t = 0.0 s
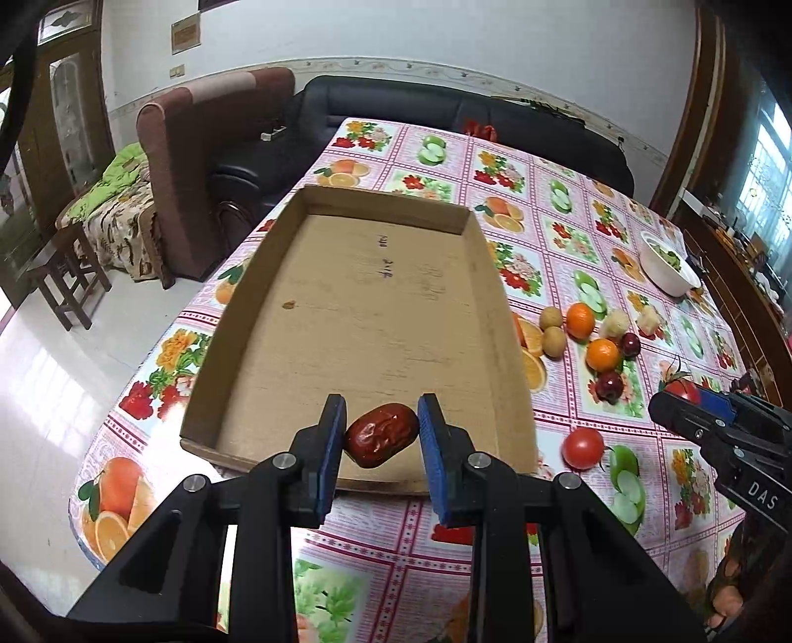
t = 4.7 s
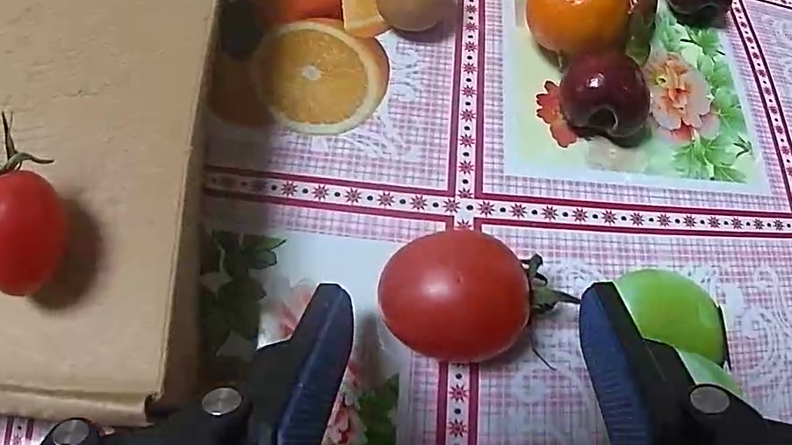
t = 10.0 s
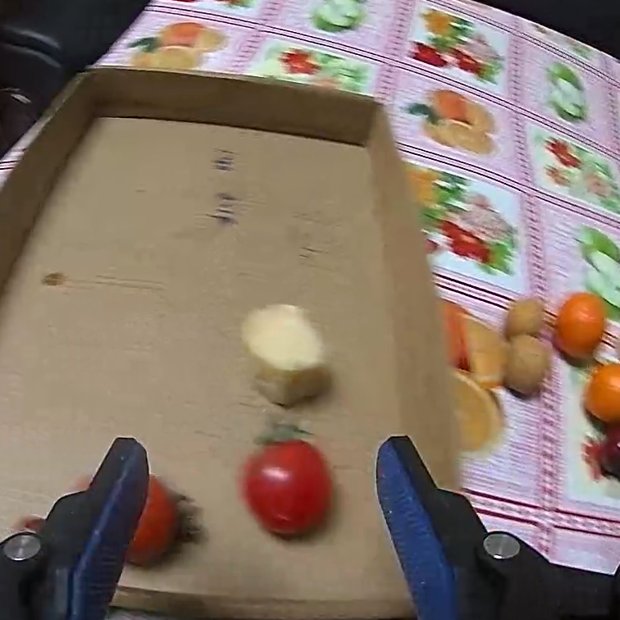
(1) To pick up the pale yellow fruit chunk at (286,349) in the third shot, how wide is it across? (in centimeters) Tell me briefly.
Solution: 3.0 cm or so.
